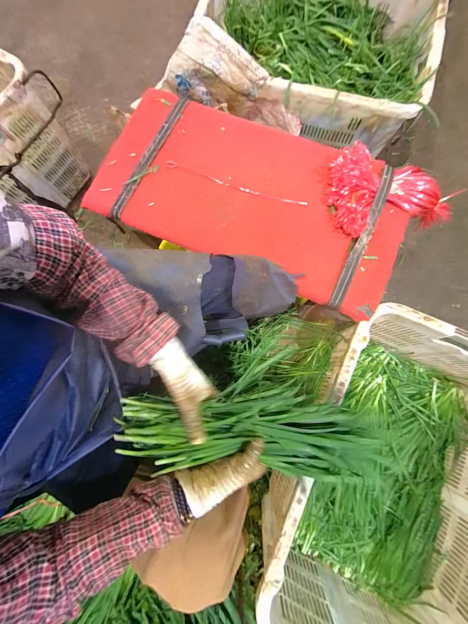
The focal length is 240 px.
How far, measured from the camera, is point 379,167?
0.53 meters

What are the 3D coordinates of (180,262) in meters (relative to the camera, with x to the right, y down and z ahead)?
(-0.095, -0.088, 0.421)

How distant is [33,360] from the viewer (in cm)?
23.9

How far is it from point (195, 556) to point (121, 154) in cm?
82.5

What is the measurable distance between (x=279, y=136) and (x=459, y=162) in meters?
1.03

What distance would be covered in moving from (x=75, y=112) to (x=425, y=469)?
188.2 cm

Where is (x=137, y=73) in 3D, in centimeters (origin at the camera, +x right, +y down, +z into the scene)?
(-45.9, -113.4, 112.1)

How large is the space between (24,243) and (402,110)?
89.4 centimetres

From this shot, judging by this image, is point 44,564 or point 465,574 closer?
point 44,564

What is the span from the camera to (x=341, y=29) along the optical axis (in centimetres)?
73.6

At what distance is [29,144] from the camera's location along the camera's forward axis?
739 mm

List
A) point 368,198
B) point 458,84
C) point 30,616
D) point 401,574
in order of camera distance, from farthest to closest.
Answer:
1. point 458,84
2. point 401,574
3. point 368,198
4. point 30,616

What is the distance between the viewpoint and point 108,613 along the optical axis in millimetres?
482

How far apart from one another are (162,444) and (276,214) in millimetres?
507

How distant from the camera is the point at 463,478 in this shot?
2.011 feet

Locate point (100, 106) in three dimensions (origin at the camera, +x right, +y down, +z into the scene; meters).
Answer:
(-0.594, -0.915, 1.051)

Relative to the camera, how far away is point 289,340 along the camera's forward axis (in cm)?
63.8

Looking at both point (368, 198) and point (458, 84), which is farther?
point (458, 84)

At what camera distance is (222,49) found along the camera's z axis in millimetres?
619

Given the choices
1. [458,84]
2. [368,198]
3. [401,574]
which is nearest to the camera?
[368,198]

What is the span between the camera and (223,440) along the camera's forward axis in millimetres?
353

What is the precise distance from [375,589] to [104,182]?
1.22 meters

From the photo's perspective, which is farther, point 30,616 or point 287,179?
point 287,179
